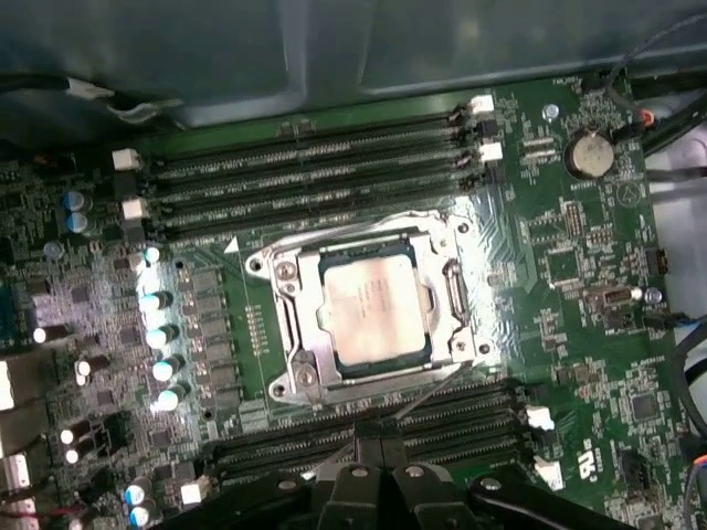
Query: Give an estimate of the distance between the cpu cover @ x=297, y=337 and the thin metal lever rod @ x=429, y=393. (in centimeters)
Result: 6 centimeters
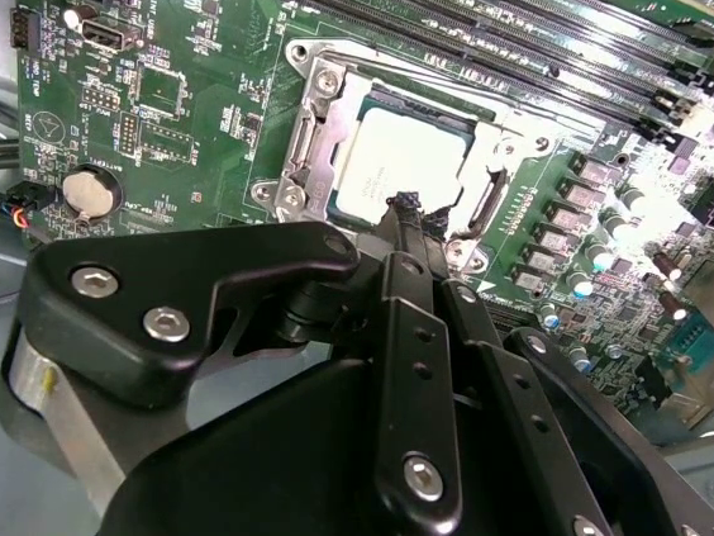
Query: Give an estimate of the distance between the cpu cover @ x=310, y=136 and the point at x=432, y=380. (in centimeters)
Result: 13 centimeters
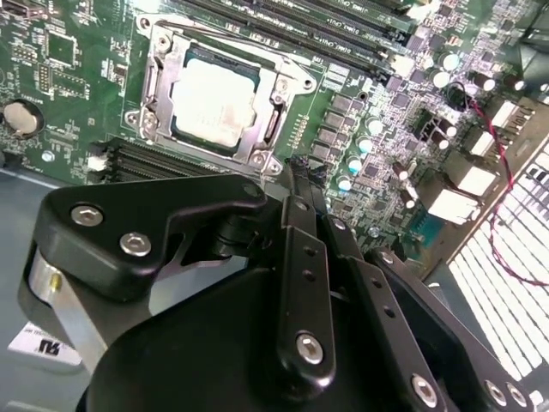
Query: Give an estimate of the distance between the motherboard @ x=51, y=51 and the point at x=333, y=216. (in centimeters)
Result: 19 centimeters
